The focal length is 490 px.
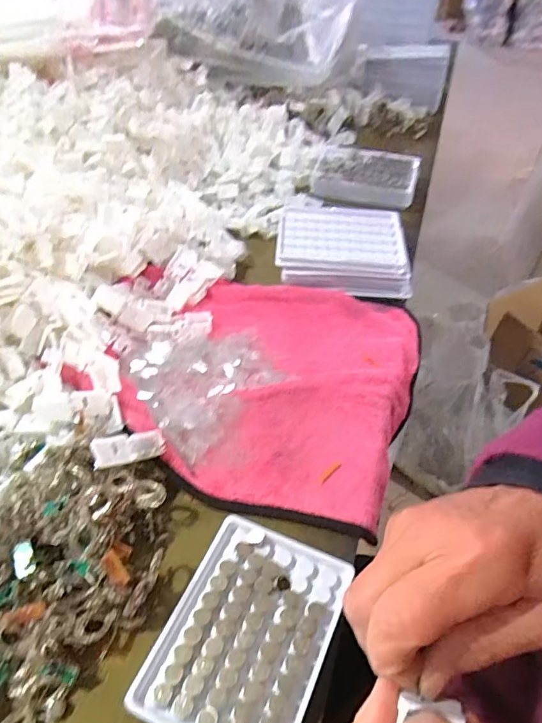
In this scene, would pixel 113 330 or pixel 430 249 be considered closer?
pixel 113 330

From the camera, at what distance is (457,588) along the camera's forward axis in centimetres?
18.3

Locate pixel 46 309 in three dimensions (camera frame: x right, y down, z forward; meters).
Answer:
(-0.184, -0.039, 0.405)

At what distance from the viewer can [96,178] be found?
548mm

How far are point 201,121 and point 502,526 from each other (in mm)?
647

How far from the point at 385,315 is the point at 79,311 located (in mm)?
289

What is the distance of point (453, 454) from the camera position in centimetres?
111.0

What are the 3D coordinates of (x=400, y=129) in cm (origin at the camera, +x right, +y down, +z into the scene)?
(20.8, -36.6, 85.1)

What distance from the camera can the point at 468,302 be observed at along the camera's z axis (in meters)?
1.727

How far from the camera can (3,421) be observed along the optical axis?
368 mm

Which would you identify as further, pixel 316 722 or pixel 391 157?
pixel 391 157

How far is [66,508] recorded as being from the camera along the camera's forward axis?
302mm

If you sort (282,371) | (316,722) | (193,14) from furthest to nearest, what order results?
(193,14) → (282,371) → (316,722)

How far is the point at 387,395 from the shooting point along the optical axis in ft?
1.408

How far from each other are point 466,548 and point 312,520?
167 mm

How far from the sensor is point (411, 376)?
0.471 metres

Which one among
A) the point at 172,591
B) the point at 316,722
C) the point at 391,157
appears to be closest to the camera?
the point at 316,722

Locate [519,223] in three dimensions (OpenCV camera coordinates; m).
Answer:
(0.883, -0.470, 1.832)

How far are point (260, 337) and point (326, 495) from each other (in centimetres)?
17.9

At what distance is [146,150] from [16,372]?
0.346 metres

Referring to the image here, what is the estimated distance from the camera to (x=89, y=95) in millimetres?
618

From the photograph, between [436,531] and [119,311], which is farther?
[119,311]

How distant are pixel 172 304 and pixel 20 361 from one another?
15.2 cm
